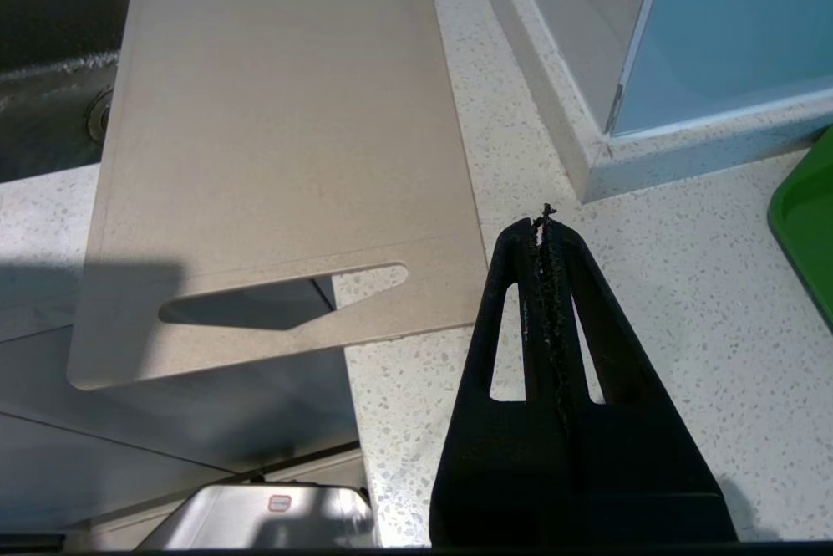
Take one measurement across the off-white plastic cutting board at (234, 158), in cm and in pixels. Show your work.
Actual span ≈ 26.7 cm
Edges: (99, 182), (457, 120)
Span in the image = sqrt((457 - 99)^2 + (182 - 120)^2) = 363 px
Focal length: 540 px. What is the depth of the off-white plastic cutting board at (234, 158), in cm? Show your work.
Distance from the camera = focal length * actual span / span in the image = 540 * 26.7 / 363 = 39.7 cm
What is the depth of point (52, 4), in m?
0.669
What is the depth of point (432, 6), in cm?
46.0
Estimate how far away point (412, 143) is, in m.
0.395
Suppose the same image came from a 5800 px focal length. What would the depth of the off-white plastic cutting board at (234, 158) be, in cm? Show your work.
Distance from the camera = focal length * actual span / span in the image = 5800 * 26.7 / 363 = 426.6 cm
